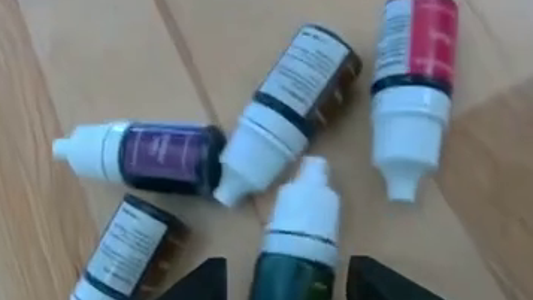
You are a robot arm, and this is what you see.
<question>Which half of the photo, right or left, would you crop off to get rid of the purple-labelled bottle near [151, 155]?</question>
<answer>Left.</answer>
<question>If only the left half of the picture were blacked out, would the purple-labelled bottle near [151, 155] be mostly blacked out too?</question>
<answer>Yes.</answer>
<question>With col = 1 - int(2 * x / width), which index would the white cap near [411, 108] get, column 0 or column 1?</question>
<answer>Column 0.</answer>
